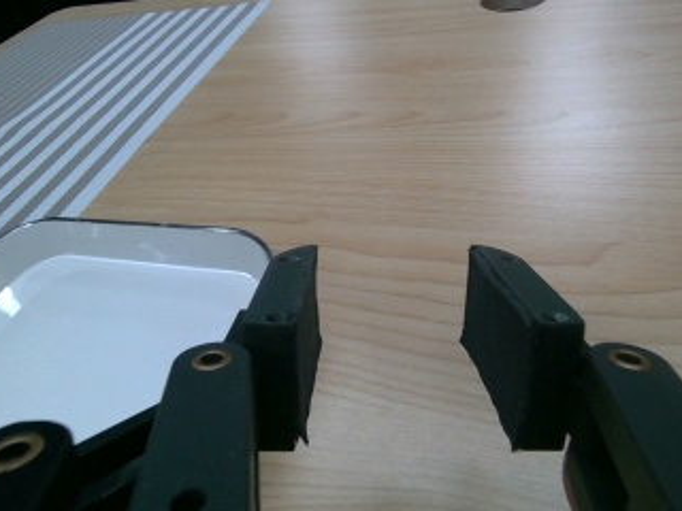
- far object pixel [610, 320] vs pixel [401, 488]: pixel [610, 320]
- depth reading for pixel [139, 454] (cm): 6.5
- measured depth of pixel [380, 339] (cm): 17.5
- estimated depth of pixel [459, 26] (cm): 34.0
